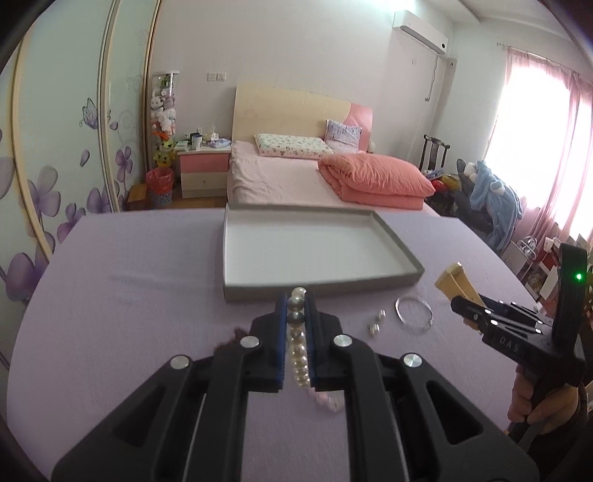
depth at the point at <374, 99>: 83.1 inches
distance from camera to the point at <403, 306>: 12.7 inches
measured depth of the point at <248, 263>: 13.6 inches
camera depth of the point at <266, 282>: 12.6 inches
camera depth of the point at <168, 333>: 8.8 inches
